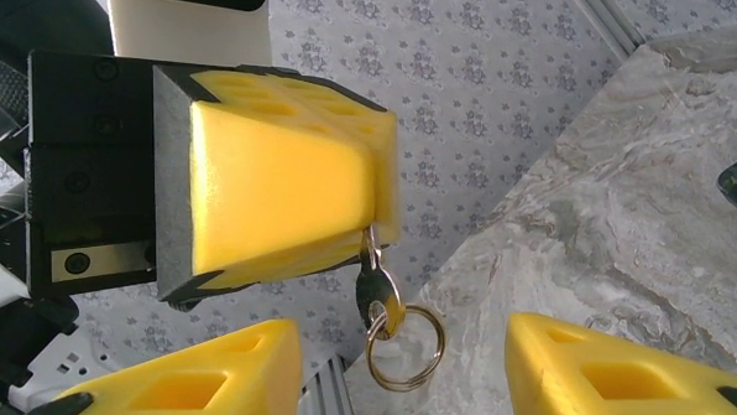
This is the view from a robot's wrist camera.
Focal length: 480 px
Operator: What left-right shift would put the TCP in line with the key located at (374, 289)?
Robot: Left: 0.6 cm.
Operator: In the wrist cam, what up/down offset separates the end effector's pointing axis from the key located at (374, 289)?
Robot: Up: 0.9 cm.
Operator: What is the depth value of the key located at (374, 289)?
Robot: 9.3 cm.
